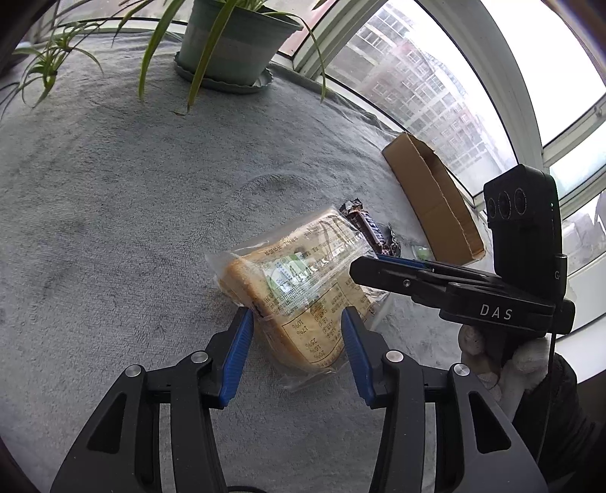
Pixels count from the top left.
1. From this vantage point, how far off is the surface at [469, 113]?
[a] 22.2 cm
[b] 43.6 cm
b
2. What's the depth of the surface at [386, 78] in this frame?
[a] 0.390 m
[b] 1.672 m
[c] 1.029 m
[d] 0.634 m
a
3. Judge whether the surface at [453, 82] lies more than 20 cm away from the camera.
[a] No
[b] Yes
b
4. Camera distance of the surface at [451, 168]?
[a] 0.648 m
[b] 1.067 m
a
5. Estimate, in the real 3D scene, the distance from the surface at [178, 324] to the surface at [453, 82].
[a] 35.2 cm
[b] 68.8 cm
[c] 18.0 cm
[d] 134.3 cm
b
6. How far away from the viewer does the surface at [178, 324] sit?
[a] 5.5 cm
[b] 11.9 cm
b
